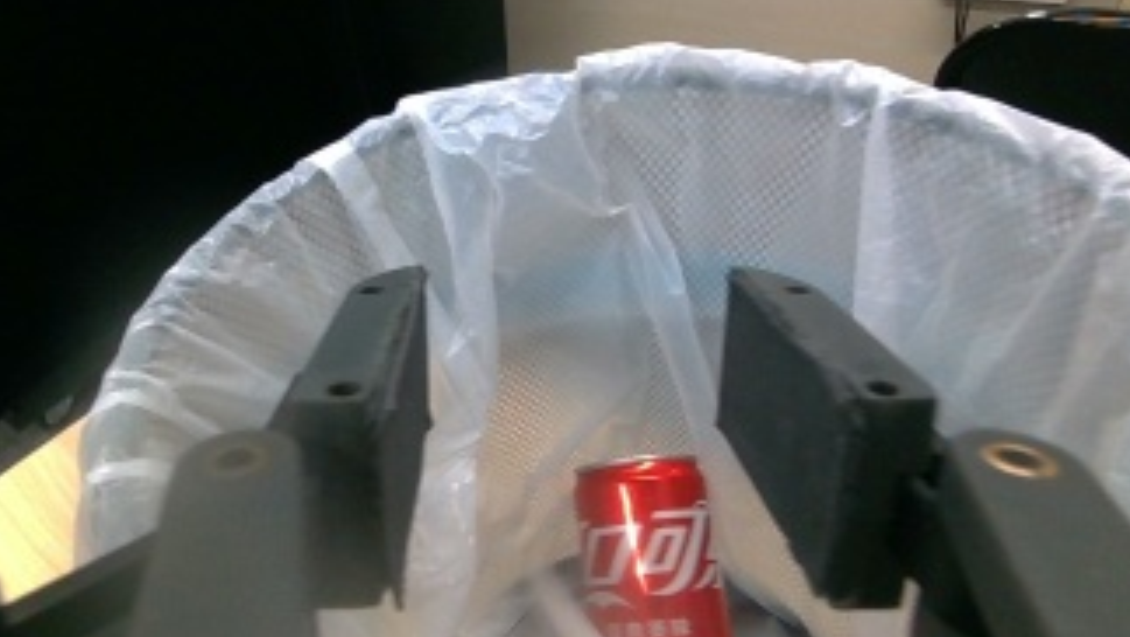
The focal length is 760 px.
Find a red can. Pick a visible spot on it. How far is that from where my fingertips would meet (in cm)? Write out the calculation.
Where the fingertips would meet: at (569, 323), depth ≈ 11.2 cm
Red can: at (655, 575), depth ≈ 30.0 cm
Forward = object depth - fingertip depth = 30.0 - 11.2 = 18.8 cm
Right of the fingertips ≈ 4.9 cm
Down from the fingertips ≈ 11.1 cm
Total distance = √(forward² + right² + down²) = √(18.8² + 4.9² + 11.1²) = 22.4 cm
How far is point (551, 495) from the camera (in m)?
0.351
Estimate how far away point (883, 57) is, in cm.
135.3
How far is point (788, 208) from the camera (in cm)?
25.8
